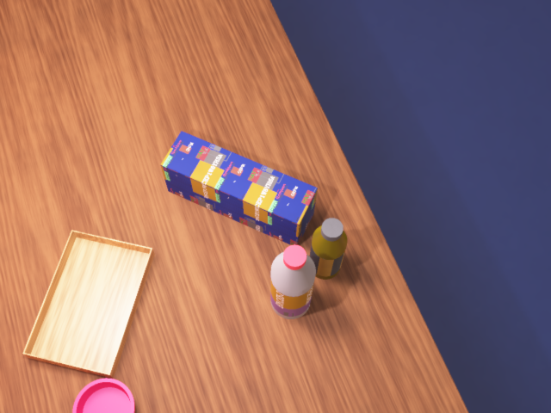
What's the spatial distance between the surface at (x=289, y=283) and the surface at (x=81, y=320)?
0.34 m
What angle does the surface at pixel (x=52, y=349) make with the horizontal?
0 deg
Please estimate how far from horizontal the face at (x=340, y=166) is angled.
0 deg
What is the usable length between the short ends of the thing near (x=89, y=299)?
0.20 m
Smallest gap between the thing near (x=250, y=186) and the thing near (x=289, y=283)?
0.06 m
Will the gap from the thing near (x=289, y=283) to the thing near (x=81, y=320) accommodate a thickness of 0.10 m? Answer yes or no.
yes
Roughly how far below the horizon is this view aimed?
65 deg
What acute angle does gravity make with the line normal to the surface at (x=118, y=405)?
0 deg
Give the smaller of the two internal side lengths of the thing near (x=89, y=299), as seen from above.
0.13 m
